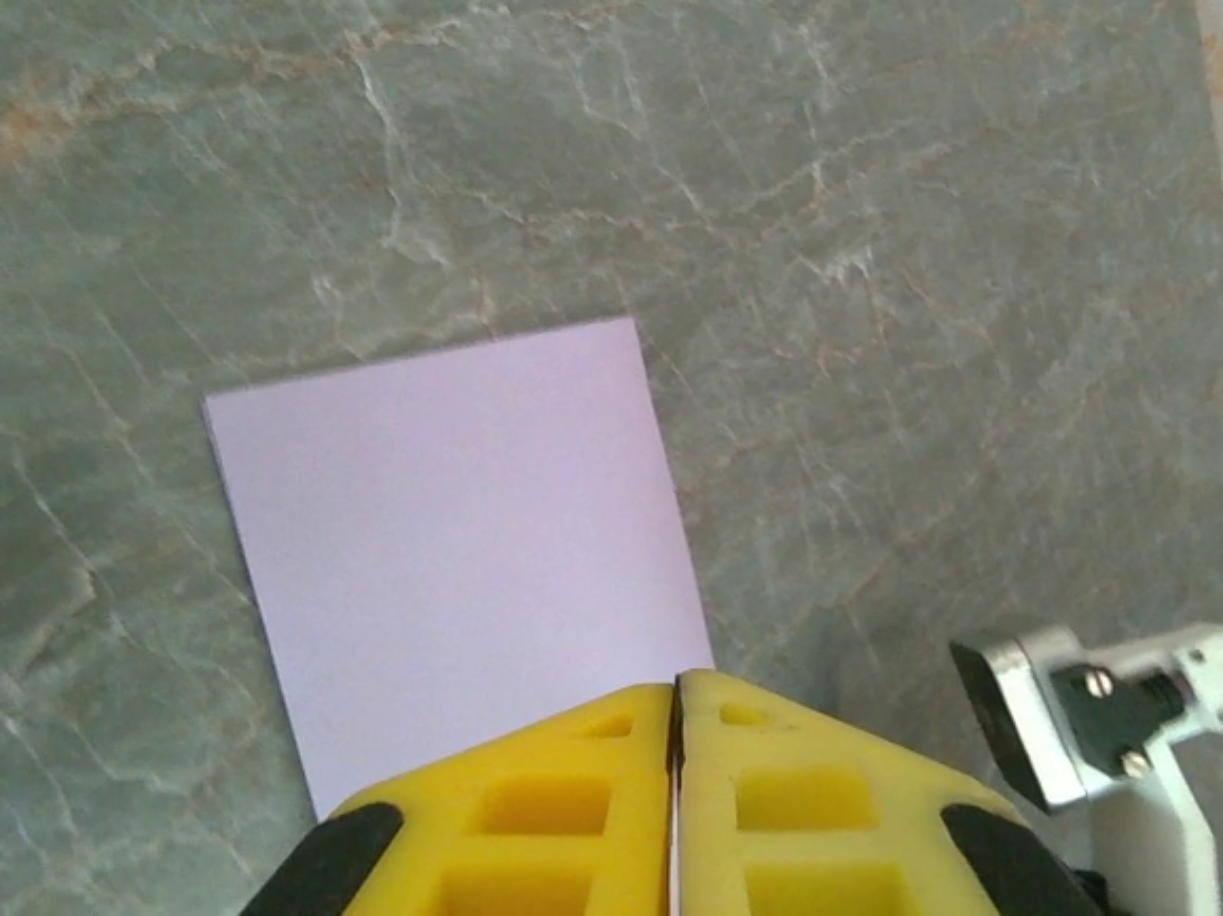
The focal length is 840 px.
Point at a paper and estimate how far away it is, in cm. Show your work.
Pixel: (458, 519)
Edges: (261, 606), (674, 497)
Size in pixels = √((674 − 261)² + (606 − 497)²) = 427 px
True size ≈ 9.6 cm
Distance = focal length × true size / size in pixels = 840 × 9.6 / 427 = 18.9 cm
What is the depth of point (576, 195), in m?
0.20
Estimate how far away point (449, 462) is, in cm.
17.5
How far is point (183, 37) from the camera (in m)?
0.15
